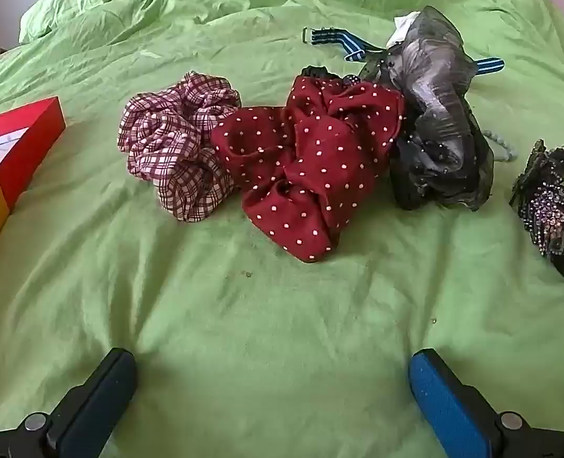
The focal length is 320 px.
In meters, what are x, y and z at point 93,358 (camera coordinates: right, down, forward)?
(-0.061, 0.040, 0.084)

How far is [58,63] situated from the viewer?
0.344 meters

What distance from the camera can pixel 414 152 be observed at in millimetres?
118

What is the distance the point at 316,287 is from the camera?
10.8 cm

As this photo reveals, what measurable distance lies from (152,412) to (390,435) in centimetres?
6.7

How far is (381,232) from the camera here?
0.127 meters

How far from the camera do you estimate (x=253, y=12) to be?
0.375 metres

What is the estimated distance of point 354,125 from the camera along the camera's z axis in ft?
0.381

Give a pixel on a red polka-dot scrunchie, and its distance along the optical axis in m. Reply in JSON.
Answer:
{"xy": [314, 171], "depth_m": 0.109}

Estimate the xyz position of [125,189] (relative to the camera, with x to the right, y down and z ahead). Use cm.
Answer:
(-7.7, -2.0, 14.4)

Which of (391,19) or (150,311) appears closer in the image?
(150,311)

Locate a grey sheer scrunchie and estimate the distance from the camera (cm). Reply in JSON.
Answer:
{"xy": [440, 129], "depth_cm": 10.7}

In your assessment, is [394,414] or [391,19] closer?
[394,414]

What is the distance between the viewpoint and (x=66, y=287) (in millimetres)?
103

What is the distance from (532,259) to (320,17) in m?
0.410

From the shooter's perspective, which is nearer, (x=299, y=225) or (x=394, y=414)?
(x=394, y=414)

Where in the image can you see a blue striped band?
(335, 40)

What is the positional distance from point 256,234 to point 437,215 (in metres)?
0.082

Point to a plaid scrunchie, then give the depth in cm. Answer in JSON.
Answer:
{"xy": [177, 150], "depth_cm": 11.8}

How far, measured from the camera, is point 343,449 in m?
0.068

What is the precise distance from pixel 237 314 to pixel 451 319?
74 mm
